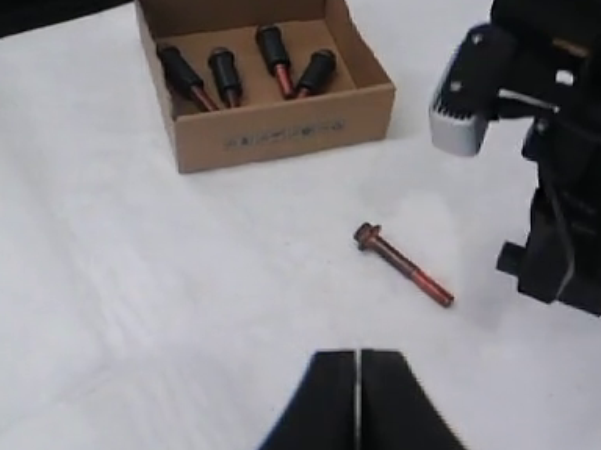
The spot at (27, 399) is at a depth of 41.6 cm.
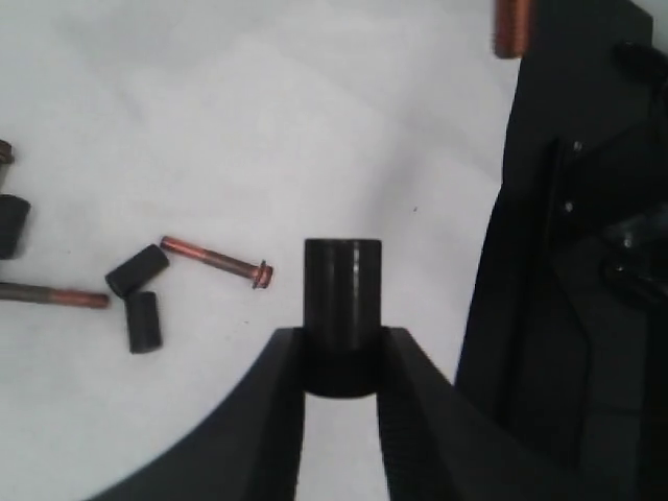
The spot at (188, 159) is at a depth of 35.1 cm.
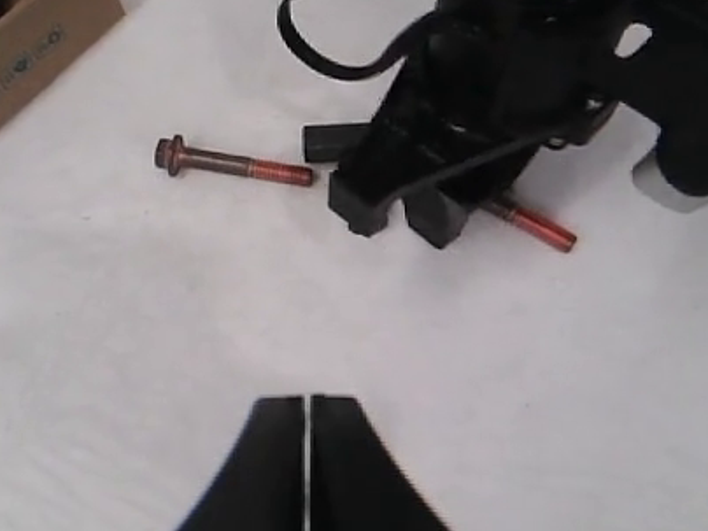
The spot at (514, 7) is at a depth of 25.1 cm.
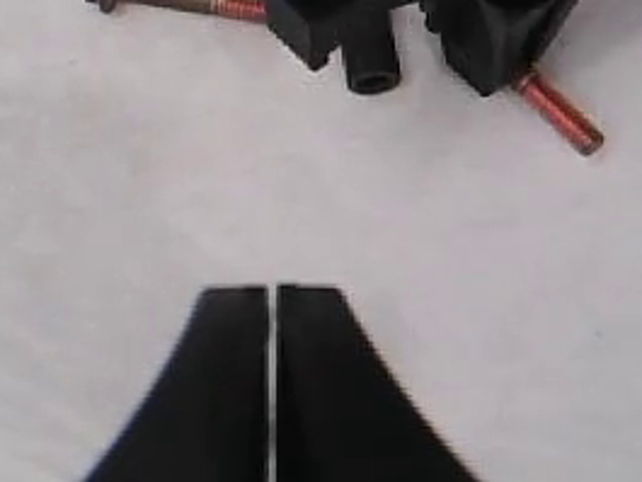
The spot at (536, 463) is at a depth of 35.5 cm.
